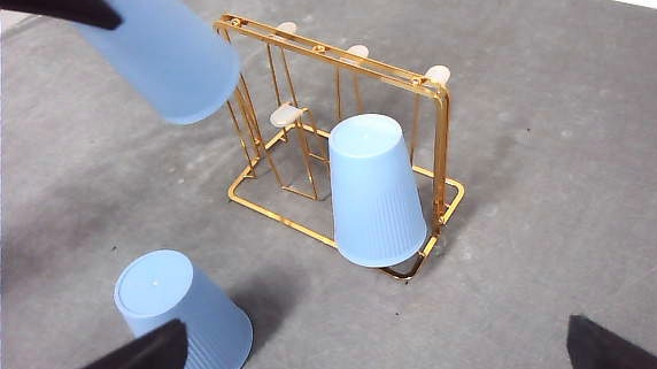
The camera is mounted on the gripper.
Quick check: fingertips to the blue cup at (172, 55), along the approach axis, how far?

It's 7.5 inches.

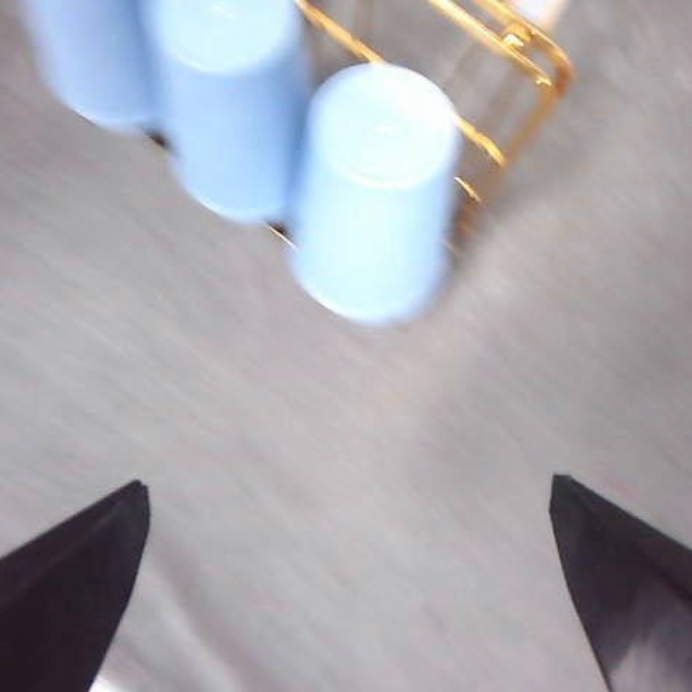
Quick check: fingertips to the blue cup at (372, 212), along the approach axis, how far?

It's 6.3 inches.

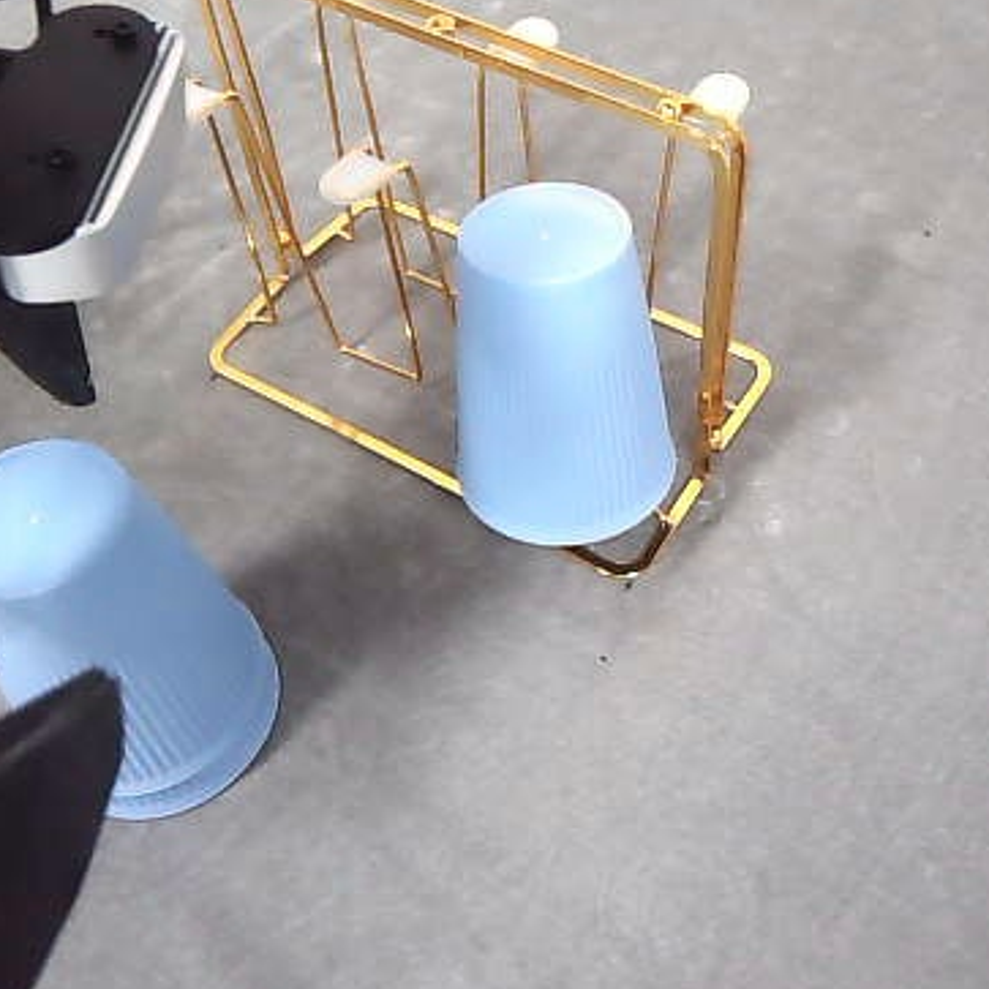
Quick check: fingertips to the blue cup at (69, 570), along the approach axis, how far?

It's 7.8 inches.

